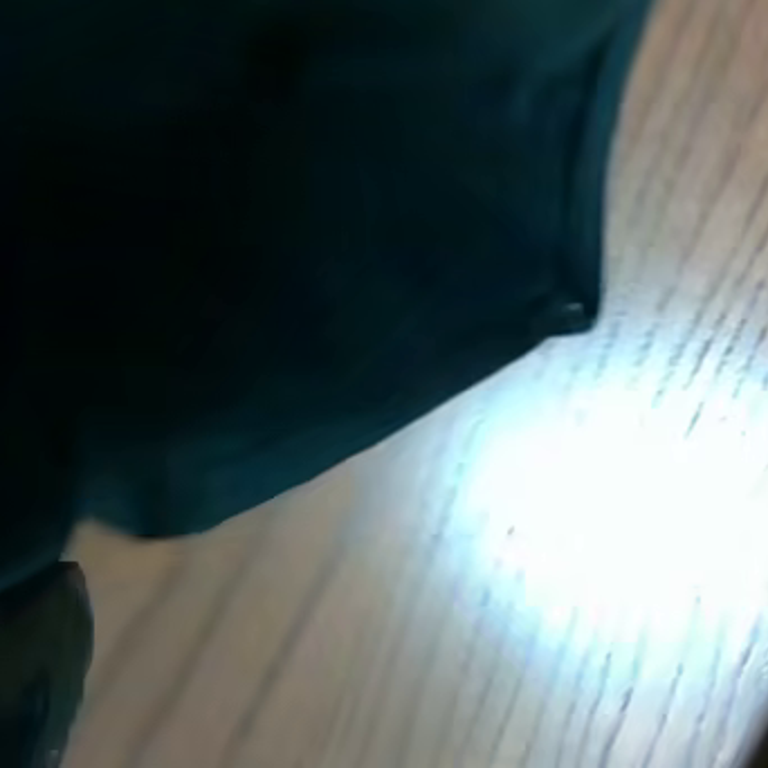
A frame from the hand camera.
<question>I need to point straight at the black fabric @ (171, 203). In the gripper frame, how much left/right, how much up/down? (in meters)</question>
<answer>0.047 m to the left, then 0.044 m up</answer>
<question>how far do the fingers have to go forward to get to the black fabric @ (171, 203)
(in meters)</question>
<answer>0.051 m</answer>
